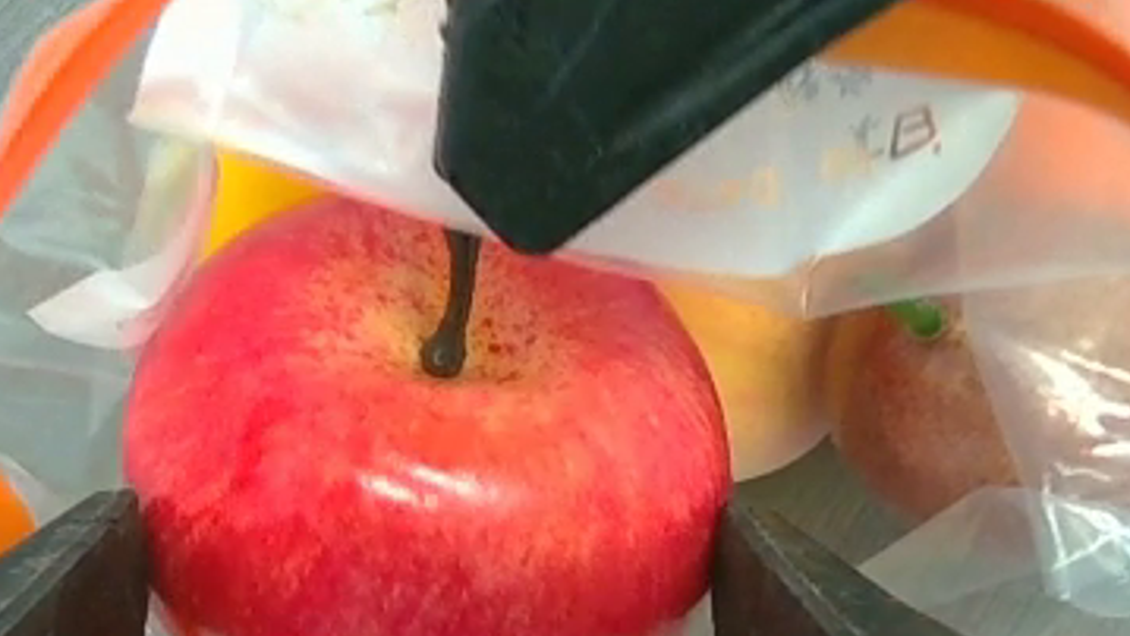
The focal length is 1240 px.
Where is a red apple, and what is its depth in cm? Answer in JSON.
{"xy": [420, 571], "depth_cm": 12.0}
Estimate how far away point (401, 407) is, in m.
0.122
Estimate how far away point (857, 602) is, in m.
0.102
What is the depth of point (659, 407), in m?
0.130
